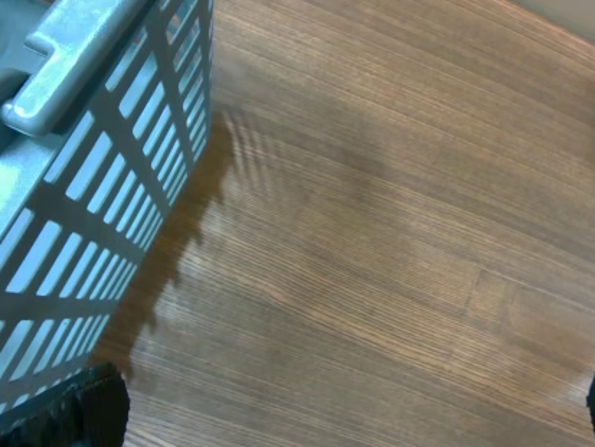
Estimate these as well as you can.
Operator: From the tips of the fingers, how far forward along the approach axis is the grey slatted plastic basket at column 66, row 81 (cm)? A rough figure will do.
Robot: 4
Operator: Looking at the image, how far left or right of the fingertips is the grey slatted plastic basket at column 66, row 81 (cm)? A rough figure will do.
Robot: left by 7
